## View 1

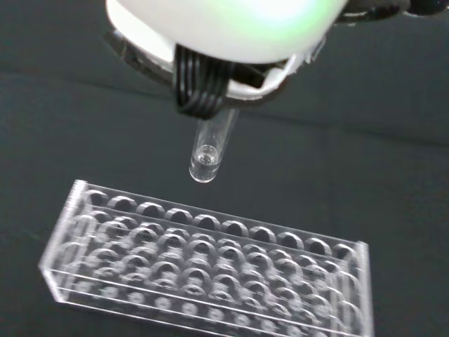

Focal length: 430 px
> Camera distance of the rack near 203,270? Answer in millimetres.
400
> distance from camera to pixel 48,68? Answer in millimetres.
530
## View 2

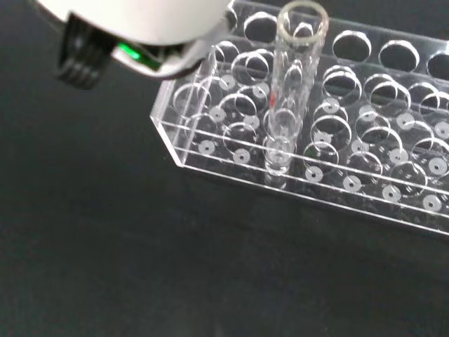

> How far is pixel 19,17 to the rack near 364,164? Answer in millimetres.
275
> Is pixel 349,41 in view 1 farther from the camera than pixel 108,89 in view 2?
yes
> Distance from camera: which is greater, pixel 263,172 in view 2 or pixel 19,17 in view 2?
pixel 19,17 in view 2
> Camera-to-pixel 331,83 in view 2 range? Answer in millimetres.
291
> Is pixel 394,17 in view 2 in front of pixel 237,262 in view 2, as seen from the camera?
no
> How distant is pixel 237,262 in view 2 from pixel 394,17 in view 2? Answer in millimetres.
202
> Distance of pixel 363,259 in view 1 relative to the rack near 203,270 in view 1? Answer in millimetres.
145
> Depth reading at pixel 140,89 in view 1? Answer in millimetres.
533
